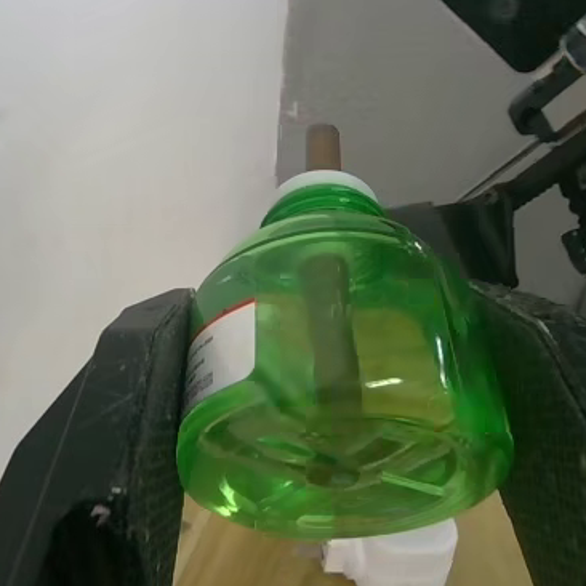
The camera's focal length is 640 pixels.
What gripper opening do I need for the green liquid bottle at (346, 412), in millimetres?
38 mm
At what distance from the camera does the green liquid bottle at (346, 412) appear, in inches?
Roughly 2.7 in from the viewpoint.
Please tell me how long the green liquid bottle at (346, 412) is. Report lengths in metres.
around 0.057 m
